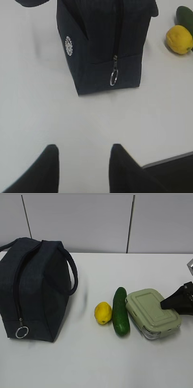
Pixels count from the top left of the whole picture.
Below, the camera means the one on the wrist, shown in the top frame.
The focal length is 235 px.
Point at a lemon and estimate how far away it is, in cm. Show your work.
Pixel: (180, 38)
Opposite edges: (168, 30), (189, 51)
Size in pixels = √((189 − 168)² + (51 − 30)²) = 30 px
Physical size ≈ 6.1 cm
Depth = focal length × physical size / size in pixels = 235 × 6.1 / 30 = 47.8 cm
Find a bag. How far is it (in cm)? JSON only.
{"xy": [103, 39], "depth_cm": 32.7}
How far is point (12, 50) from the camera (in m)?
0.49
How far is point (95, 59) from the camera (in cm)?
34.8
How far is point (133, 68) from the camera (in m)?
0.39
